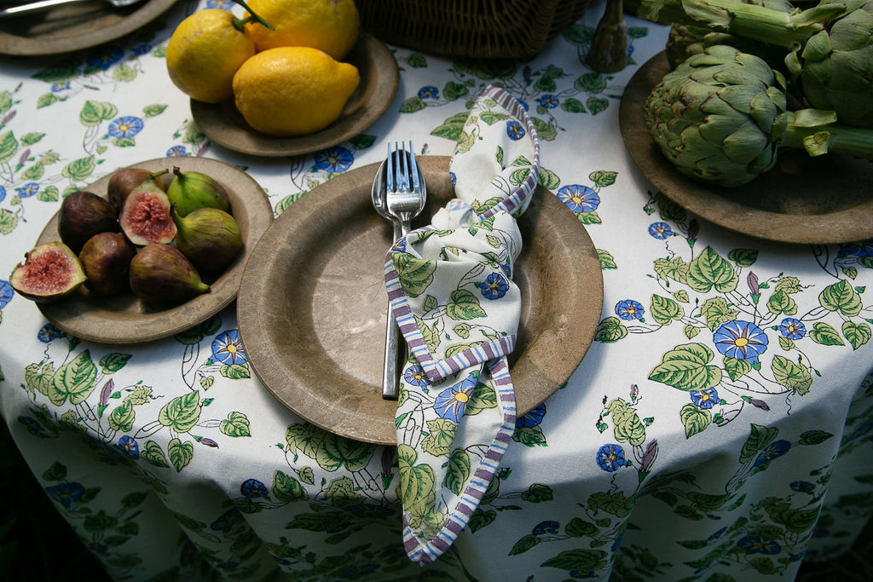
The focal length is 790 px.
Not the pixel distance, the real one: how far is the fig near (164, 275) from the silver fork near (401, 211)?
Around 18.4 centimeters.
Along whichever side is longest, how long is the stone bowl with figs near (146, 249)?
around 19.9 centimeters
Would a 1.9 centimeters slot accommodate the fig near (164, 275) widthwise? (Y/N)
N
For a two-finger grasp, how wide is the textured ceramic plate near (349, 302)?
Somewhere near 26.9 centimeters.
